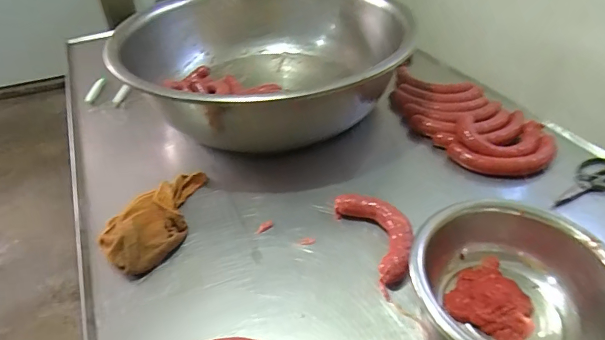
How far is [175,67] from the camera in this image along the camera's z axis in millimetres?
1390

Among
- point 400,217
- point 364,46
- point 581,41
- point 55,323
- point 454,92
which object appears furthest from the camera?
point 581,41

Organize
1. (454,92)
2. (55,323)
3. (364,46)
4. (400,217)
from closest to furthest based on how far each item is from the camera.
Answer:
1. (400,217)
2. (454,92)
3. (364,46)
4. (55,323)

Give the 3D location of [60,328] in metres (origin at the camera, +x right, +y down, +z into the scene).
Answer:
(-0.864, 0.564, 1.462)

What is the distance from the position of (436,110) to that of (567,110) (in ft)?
4.077

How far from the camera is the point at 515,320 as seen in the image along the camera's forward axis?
23.88 inches

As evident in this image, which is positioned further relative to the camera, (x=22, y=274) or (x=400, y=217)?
(x=22, y=274)

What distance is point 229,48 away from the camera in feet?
4.279

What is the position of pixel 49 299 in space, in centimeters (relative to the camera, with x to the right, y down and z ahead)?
(-93.4, 48.0, 151.5)

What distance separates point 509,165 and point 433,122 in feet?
0.677

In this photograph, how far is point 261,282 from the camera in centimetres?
77.7

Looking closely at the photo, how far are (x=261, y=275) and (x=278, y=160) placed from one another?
16.87 inches

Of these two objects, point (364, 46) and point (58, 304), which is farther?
point (58, 304)

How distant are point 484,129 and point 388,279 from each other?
0.473 metres

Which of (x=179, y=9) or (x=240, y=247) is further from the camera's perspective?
(x=179, y=9)

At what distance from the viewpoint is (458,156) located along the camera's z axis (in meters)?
0.916

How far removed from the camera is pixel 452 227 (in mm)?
657

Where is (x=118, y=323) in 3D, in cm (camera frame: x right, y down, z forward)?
(-31.5, 26.4, 70.5)

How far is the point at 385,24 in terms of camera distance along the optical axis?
1.125 metres

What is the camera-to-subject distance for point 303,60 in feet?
4.412

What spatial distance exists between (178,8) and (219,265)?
2.439 feet

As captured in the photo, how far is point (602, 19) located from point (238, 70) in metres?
1.683

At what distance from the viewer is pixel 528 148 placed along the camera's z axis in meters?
0.916
